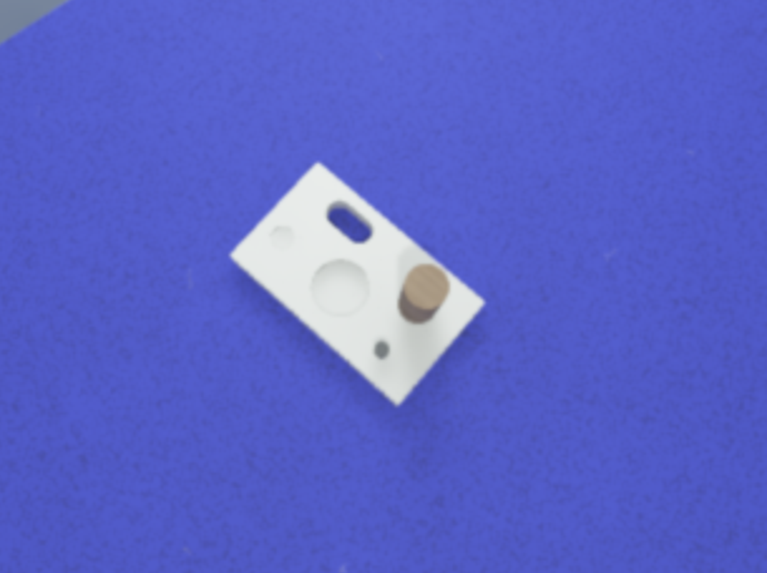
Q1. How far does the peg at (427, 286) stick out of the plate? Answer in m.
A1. 0.051 metres

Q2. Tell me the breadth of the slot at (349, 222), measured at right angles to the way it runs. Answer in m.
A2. 0.015 metres

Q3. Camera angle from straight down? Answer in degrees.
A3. 11°

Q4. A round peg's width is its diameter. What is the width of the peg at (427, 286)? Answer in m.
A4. 0.021 metres

